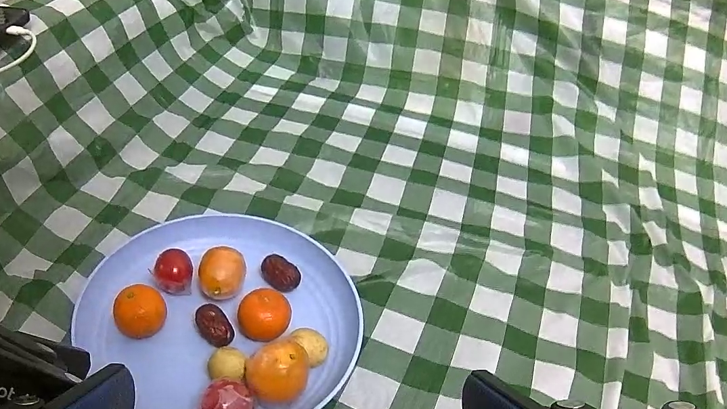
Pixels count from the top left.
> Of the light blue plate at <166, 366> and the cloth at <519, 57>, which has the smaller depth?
the light blue plate
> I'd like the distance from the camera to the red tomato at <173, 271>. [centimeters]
around 36.6 centimeters
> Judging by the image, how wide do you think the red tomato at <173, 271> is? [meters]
around 0.031 meters
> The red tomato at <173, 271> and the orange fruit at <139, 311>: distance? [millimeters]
around 46 millimeters
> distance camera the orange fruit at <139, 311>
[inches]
around 13.0 inches
